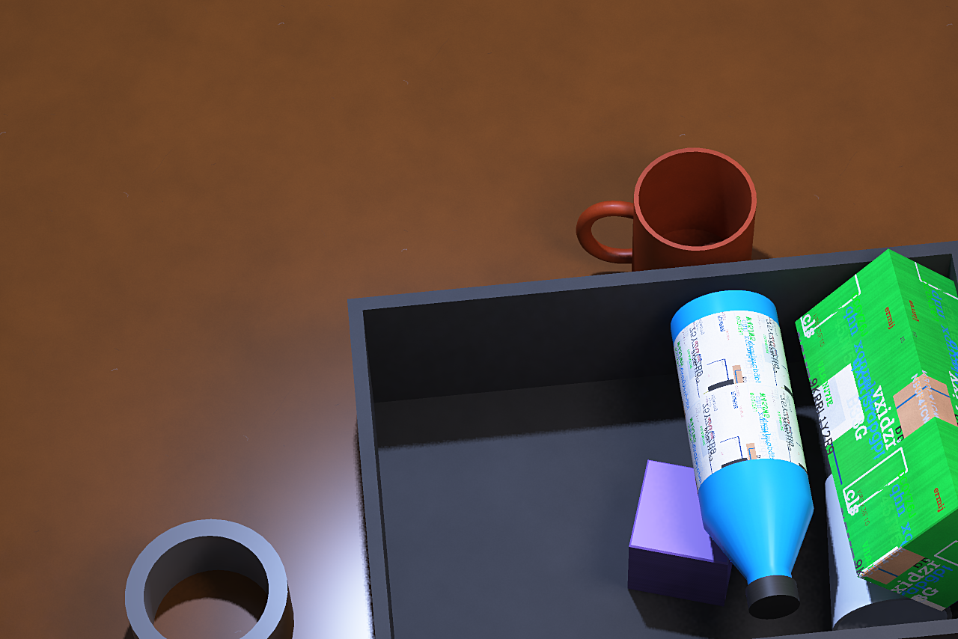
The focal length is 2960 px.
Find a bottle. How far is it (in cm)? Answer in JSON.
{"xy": [745, 441], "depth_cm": 173.8}
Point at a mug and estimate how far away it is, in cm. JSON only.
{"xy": [681, 214], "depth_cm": 194.6}
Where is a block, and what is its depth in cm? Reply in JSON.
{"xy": [674, 540], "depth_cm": 178.0}
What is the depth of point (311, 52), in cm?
205.0
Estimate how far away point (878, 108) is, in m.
2.01
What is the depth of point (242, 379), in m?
1.92
